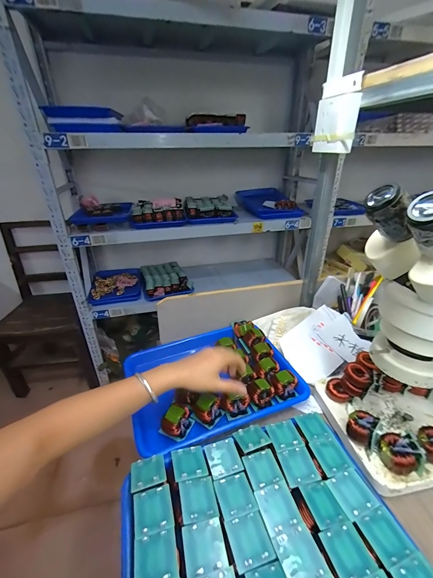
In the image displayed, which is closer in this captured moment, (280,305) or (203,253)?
(280,305)

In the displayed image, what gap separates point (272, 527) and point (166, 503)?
5.21 inches

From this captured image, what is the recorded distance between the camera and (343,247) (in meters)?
1.766

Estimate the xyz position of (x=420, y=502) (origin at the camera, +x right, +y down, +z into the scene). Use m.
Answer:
(0.290, 0.302, 0.373)

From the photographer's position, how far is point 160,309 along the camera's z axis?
631mm

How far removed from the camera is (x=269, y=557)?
11.29 inches

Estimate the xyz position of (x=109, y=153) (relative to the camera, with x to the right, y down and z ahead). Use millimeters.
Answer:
(-462, -585, 1135)

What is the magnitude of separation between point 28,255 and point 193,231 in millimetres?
1081

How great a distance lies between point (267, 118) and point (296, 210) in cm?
69.1

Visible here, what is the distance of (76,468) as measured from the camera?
1.066 m

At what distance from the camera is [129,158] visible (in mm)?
1199

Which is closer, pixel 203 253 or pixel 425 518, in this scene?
pixel 425 518

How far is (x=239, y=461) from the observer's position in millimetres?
376

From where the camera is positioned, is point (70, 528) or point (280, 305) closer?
point (280, 305)

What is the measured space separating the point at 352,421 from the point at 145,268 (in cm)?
135.3

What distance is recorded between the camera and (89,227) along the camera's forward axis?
1.158m

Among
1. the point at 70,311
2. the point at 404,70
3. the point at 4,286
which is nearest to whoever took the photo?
the point at 404,70

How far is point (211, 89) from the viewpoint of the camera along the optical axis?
1309 millimetres

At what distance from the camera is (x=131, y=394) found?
400 mm

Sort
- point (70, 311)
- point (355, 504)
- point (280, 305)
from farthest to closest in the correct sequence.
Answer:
point (70, 311) → point (280, 305) → point (355, 504)

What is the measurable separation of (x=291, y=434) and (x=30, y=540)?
108.2 centimetres

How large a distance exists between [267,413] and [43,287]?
171.3cm

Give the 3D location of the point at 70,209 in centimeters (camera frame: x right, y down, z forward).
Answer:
(-82.4, -44.6, 148.5)
